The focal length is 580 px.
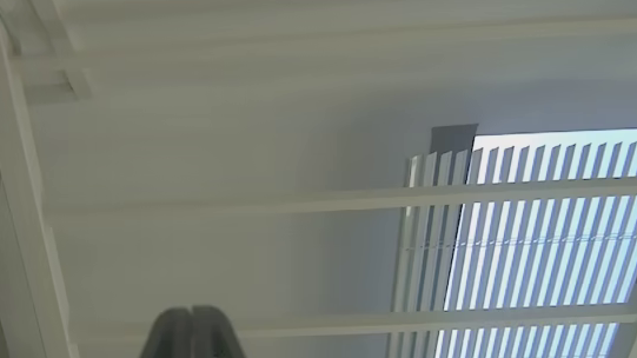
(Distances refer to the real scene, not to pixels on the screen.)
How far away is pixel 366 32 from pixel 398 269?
0.381m

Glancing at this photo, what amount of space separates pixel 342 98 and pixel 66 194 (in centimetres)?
52.9

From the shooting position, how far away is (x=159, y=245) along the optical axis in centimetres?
109.3

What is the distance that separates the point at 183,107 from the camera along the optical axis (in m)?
0.938

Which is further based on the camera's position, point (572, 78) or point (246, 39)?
point (572, 78)

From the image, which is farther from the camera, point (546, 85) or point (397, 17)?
point (546, 85)

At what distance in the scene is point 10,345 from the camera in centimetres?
104.7

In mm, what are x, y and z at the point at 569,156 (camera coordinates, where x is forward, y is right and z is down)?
(1141, 443, -34)

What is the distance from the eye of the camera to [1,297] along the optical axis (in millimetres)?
1017

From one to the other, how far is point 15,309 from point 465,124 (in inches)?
36.32

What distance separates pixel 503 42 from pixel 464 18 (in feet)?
0.322

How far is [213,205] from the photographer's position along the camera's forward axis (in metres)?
0.789

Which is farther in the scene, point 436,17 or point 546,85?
point 546,85

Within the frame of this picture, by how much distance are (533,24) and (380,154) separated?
14.39 inches

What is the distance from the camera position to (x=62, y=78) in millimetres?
816

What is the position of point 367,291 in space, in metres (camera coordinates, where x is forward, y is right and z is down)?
(1.197, 0.104, 0.232)

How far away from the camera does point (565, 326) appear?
41.00 inches

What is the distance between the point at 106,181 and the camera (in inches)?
40.53

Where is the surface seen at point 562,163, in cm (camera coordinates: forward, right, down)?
(113.3, 42.9, -2.1)

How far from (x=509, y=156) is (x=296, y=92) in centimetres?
42.2

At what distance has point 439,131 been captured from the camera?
1.093 metres
